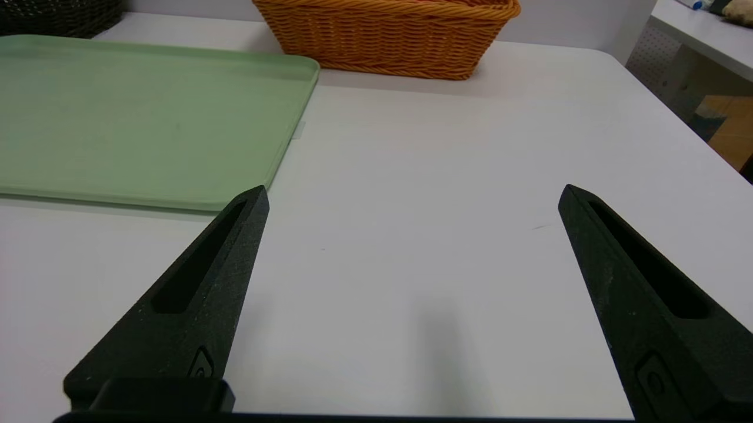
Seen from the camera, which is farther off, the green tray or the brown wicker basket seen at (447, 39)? The brown wicker basket.
